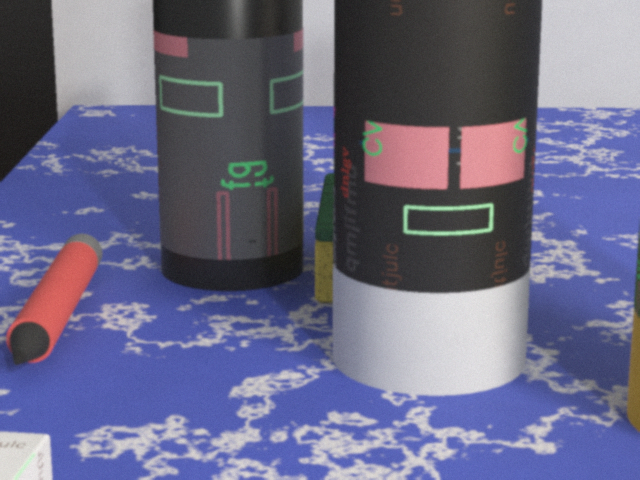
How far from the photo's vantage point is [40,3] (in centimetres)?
351.7

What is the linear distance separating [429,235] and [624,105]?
56.1cm

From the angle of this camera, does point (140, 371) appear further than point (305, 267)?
No

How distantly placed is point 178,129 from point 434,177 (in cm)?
16.2

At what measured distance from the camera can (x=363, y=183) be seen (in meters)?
0.52

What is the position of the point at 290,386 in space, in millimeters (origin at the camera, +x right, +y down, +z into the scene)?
(-11, 55, 537)

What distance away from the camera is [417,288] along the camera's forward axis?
517 mm

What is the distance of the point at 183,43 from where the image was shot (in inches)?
24.17

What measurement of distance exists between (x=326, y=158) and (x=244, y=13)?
11.15 inches

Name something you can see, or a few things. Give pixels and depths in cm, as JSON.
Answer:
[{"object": "marker", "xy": [53, 300], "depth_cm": 57.8}]

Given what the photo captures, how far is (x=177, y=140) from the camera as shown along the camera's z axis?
0.63 metres

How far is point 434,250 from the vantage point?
51.2 centimetres

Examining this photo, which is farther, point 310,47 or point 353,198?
point 310,47

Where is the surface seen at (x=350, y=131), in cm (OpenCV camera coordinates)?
(1.1, -3.9, 51.7)

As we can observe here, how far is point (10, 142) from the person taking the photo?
11.790 feet

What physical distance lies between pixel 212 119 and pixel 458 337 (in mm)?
163

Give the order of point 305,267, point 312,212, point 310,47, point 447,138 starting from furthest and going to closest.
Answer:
point 310,47 → point 312,212 → point 305,267 → point 447,138

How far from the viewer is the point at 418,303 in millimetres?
519
